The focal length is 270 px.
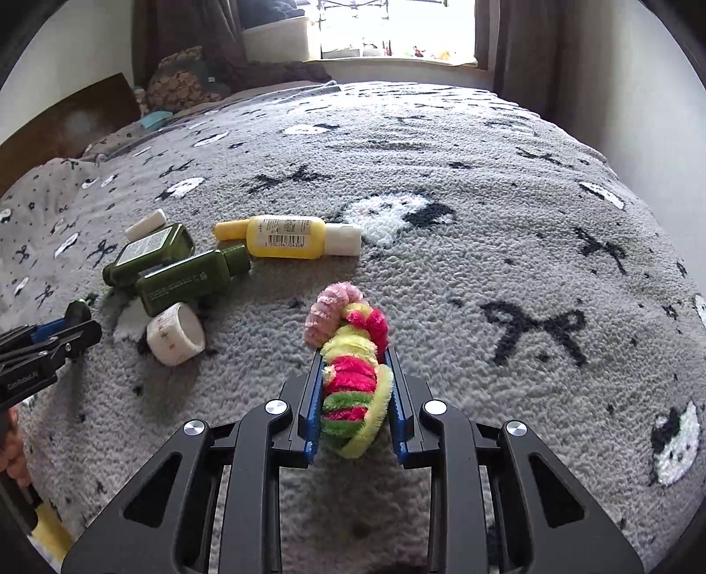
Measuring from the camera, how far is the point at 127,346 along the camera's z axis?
0.15m

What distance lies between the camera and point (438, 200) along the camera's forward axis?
233 millimetres

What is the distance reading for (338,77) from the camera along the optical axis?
1168 mm

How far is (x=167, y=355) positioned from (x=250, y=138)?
431 millimetres

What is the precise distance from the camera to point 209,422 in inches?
4.71

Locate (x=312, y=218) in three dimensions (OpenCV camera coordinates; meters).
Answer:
(-0.028, -0.050, 0.185)

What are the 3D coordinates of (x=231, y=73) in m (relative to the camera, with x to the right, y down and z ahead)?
(-0.685, -1.236, 1.065)

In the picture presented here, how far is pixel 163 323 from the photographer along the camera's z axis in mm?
129

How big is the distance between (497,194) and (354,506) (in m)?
0.29

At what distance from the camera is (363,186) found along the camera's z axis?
0.26m

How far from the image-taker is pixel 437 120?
412 mm

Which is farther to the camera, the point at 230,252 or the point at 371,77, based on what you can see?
the point at 371,77

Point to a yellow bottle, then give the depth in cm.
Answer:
[287, 236], 18.1 cm

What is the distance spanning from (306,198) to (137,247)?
0.17 m

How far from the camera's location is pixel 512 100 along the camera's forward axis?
1008 mm

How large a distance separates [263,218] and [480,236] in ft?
0.55

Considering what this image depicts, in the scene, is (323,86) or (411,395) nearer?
(411,395)

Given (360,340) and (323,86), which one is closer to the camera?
(360,340)
